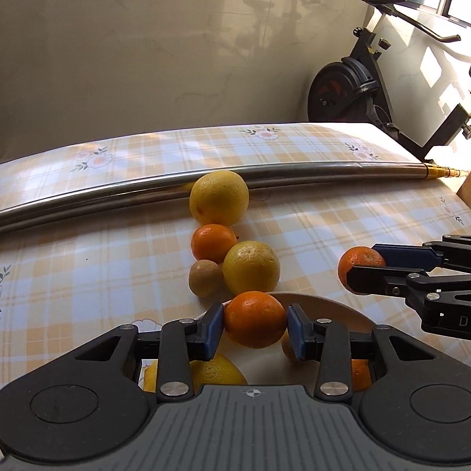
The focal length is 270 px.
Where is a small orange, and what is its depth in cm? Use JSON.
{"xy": [254, 319], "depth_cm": 13.3}
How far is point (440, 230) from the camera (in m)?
0.334
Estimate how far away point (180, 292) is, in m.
0.219
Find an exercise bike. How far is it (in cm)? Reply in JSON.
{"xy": [348, 90], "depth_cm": 104.8}
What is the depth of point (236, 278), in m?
0.202
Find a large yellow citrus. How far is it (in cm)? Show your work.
Location: (219, 195)
Edges: (189, 195), (248, 199)
Apparent size = √((248 − 189)² + (199 − 195)²) = 59 px
True size ≈ 5.5 cm
Distance = focal length × true size ÷ apparent size = 270 × 5.5 ÷ 59 = 25.2 cm
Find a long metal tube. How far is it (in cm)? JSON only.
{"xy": [107, 196], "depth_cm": 25.0}
